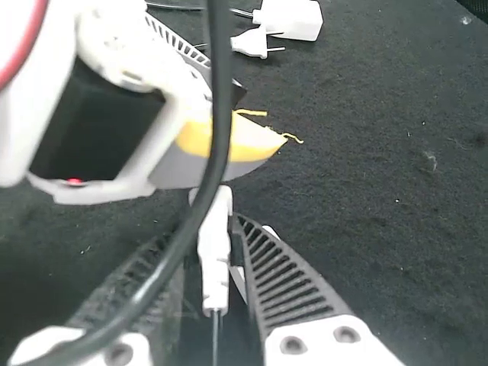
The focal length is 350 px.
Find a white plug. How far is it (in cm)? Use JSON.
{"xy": [252, 43], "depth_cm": 26.5}
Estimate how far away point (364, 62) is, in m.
0.295
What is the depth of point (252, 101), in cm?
25.2
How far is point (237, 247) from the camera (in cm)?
11.6
